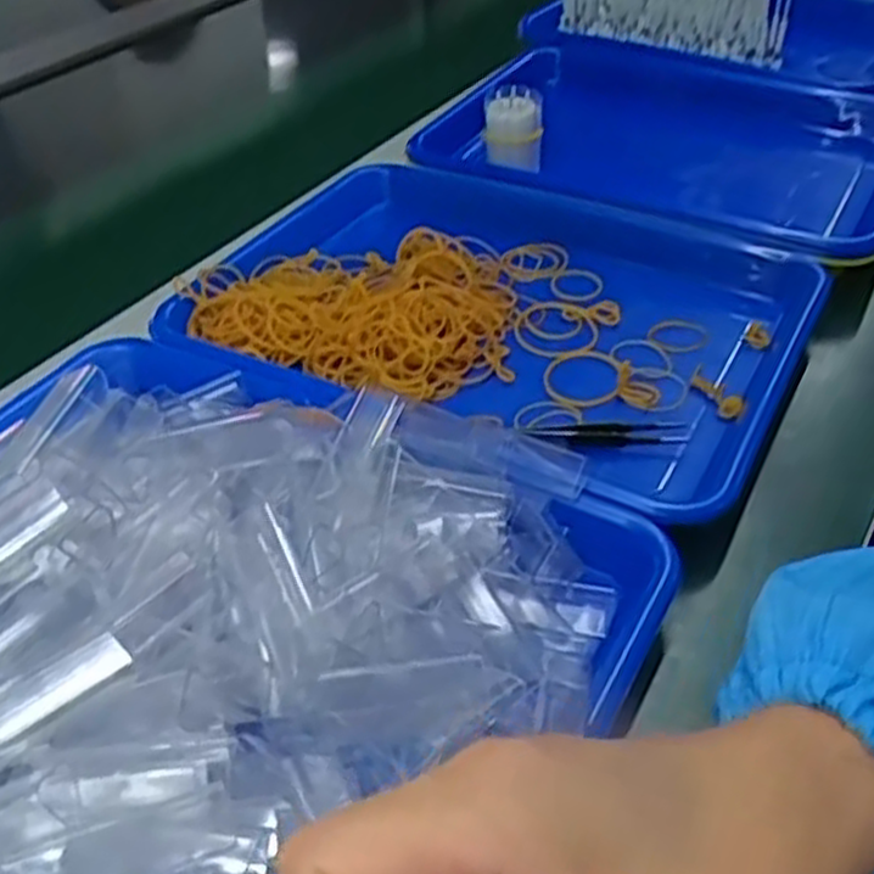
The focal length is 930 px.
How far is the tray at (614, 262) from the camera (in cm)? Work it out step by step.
Endpoints: (168, 299), (739, 500)
Real size ~ 35.7 cm
Size in the image = sqrt((739 - 168)**2 + (500 - 299)**2) = 605 px
Depth = focal length * real size / size in the image = 930 * 35.7 / 605 = 54.9 cm
